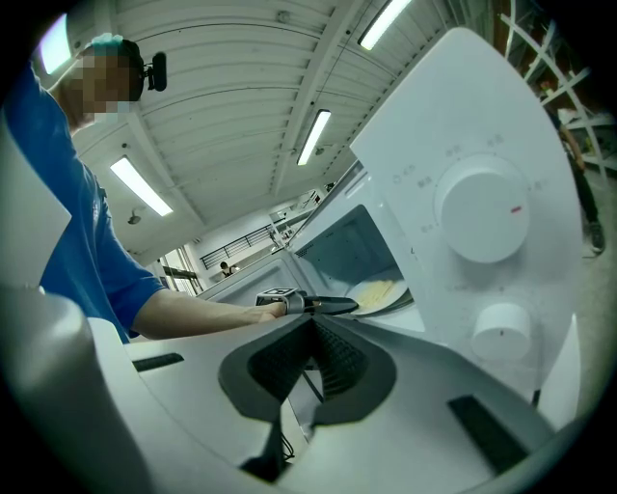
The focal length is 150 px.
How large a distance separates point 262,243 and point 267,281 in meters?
3.812

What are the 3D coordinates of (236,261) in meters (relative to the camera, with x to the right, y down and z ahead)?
(-2.040, 0.521, 3.835)

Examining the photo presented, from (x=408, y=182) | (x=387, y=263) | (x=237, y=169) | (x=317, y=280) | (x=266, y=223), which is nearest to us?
(x=408, y=182)

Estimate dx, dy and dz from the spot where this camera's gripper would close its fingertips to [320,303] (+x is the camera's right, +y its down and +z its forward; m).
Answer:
(0.028, 0.055, 0.145)

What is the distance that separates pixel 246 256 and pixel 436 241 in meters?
4.238

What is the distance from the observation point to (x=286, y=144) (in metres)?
2.248

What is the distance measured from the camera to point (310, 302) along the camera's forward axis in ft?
0.829

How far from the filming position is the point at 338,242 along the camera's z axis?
1.479ft

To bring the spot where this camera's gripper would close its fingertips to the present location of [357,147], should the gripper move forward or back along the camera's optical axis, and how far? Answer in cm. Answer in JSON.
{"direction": "back", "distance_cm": 2.7}

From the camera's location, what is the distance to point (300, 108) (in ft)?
5.250

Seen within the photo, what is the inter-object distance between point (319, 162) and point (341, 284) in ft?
12.235

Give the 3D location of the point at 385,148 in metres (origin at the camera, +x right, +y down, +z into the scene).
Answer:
(0.042, -0.053, 0.067)

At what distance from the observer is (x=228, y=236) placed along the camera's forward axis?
3.860m

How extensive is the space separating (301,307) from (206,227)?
141.81 inches

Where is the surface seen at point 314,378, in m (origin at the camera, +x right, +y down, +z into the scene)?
(0.011, 0.259, 0.218)

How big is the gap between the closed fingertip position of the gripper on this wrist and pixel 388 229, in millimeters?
105

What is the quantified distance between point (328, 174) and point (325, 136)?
146.2cm

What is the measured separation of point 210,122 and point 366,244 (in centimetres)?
213.3

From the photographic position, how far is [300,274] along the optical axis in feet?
1.249

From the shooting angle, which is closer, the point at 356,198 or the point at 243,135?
the point at 356,198

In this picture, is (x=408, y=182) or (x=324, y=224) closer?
(x=408, y=182)

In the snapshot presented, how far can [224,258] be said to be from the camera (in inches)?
150.59

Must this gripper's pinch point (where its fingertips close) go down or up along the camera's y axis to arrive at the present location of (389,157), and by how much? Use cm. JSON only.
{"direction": "up", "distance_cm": 10.0}

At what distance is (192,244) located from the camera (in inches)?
146.27

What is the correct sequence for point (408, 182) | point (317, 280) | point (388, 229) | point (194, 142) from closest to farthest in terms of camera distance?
point (408, 182) < point (388, 229) < point (317, 280) < point (194, 142)

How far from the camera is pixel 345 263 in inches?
17.43

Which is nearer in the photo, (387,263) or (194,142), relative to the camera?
(387,263)
